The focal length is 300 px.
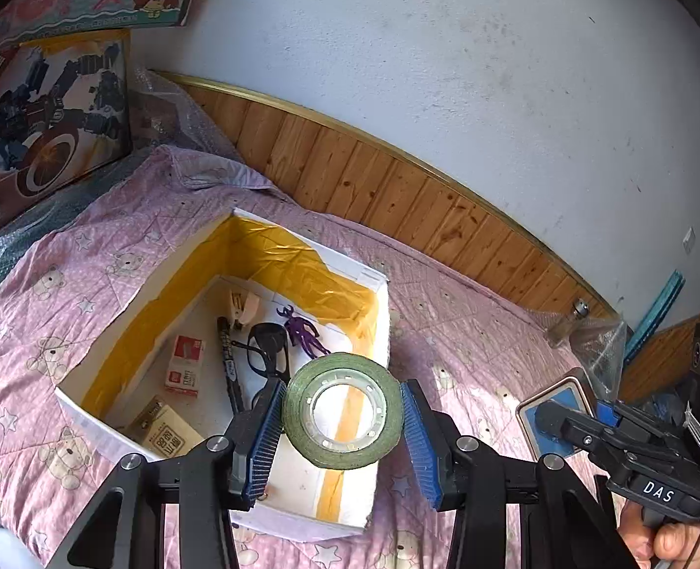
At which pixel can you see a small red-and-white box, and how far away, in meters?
(186, 367), 0.281 meters

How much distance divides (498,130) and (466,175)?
147mm

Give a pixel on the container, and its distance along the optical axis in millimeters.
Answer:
(96, 429), 120 millimeters

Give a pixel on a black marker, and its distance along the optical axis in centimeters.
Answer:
(231,362), 31.6 centimeters

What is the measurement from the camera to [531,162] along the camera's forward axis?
62.2 cm

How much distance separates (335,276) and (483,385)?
0.35 meters

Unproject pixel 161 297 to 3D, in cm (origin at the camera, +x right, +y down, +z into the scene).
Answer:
(-18.8, 1.0, 26.0)

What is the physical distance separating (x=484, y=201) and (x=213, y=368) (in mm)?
706

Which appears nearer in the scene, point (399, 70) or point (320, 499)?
point (320, 499)

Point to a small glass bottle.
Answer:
(566, 325)

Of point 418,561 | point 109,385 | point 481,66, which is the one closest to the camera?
point 109,385

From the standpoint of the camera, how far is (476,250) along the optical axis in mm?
770

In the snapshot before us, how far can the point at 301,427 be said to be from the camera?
10.7 centimetres

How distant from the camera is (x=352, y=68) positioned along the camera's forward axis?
550 mm

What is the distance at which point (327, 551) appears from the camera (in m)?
0.20

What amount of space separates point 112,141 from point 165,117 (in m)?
0.14

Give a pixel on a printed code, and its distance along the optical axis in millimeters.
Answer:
[165, 431], 196 millimeters

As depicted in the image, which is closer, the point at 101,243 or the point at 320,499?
the point at 320,499

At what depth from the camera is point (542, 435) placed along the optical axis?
138 millimetres

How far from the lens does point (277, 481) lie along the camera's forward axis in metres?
0.25

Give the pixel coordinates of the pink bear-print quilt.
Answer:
(37,329)

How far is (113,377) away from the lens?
0.20m

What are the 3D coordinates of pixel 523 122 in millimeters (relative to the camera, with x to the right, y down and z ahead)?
(420, -402, 569)
